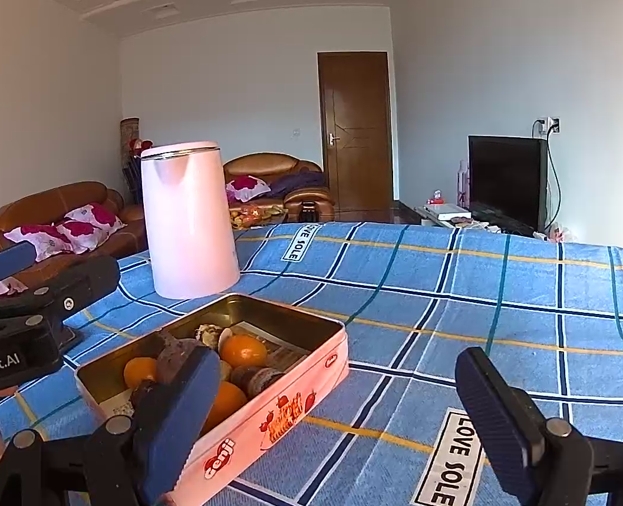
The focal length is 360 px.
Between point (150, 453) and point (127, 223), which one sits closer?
point (150, 453)

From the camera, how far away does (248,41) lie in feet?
12.828

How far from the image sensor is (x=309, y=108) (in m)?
4.227

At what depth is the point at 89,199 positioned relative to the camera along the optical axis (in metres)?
2.967

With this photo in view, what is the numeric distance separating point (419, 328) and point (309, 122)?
4.263 meters

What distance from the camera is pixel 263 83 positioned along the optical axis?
13.413 ft

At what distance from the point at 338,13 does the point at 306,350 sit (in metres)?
4.711

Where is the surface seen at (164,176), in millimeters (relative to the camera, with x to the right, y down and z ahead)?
(-197, -102, 450)

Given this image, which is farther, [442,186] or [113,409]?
[442,186]

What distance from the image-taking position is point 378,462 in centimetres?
20.7

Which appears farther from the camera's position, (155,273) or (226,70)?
(226,70)

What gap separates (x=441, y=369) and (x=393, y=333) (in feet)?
0.262

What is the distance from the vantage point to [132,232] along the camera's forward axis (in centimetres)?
274.5

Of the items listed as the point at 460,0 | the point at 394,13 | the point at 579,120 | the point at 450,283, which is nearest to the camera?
the point at 450,283

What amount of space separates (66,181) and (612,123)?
421.4 cm

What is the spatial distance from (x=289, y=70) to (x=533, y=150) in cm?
346.3

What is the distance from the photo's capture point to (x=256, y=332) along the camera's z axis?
1.257 ft

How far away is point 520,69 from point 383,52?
2930 mm

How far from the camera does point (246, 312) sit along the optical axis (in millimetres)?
392

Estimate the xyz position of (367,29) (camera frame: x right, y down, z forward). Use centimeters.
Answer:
(66.9, -285.4, 395.4)

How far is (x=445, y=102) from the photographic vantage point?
8.955 feet

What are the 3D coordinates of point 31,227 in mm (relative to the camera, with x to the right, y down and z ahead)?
(-1953, -179, 1957)

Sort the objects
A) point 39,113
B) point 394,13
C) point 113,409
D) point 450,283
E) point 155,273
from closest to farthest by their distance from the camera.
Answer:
point 113,409, point 450,283, point 155,273, point 39,113, point 394,13
